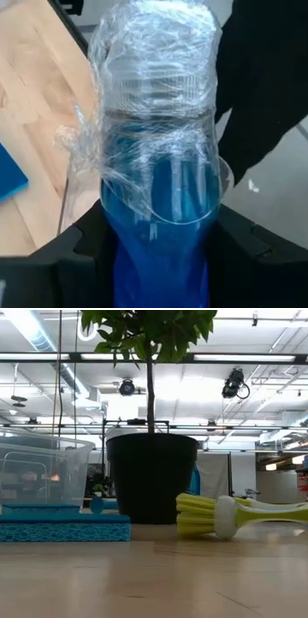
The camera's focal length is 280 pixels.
What's the camera depth reading for the blue bottle located at (157, 179)?
Answer: around 2.8 inches
Estimate the distance between the camera and point (300, 287).
Answer: around 1.8 inches
Is the separation between point (57, 146) and the camera under 9.9 inches?
Answer: no
Order point (26, 212) and point (138, 68) by distance to the camera: which is closest?
Answer: point (138, 68)
Which is the far one, point (31, 15) or point (120, 180)?
Answer: point (31, 15)
Work out how far point (120, 180) is from the blue bottle located at (157, 179).
Answer: around 0.4 inches
